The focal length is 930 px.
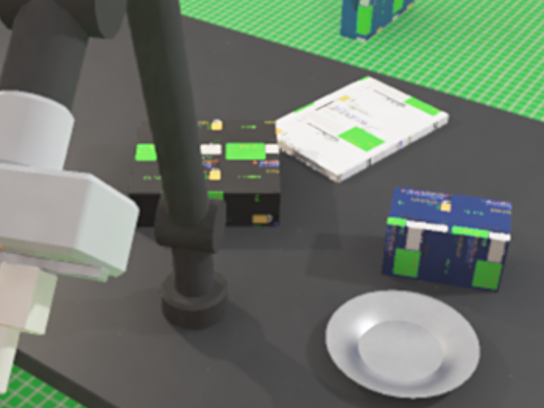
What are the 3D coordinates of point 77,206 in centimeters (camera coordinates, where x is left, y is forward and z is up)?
(9.3, 43.9, -0.1)

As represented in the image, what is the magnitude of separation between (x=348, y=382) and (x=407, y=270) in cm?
16.9

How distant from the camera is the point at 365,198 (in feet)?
3.743

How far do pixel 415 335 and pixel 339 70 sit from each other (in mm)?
561

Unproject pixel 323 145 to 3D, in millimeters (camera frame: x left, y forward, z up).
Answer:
(-66, 1213, 75)

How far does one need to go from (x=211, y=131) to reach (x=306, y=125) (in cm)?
15.0

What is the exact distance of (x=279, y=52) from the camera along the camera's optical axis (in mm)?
1445

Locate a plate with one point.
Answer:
(402,343)

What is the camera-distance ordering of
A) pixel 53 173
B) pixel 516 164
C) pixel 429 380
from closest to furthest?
pixel 53 173 < pixel 429 380 < pixel 516 164

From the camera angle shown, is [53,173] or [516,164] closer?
[53,173]

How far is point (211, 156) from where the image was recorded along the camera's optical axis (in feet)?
3.674

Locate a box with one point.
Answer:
(446, 239)

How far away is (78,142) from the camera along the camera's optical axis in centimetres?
123.4

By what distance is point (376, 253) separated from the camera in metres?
1.057

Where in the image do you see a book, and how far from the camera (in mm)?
(356, 128), 1247 mm

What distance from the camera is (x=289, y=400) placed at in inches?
34.55

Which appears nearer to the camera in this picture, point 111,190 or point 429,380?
point 111,190

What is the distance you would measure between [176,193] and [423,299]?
29.6 cm

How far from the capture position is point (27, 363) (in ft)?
3.032

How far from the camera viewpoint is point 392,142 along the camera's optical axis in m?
1.220
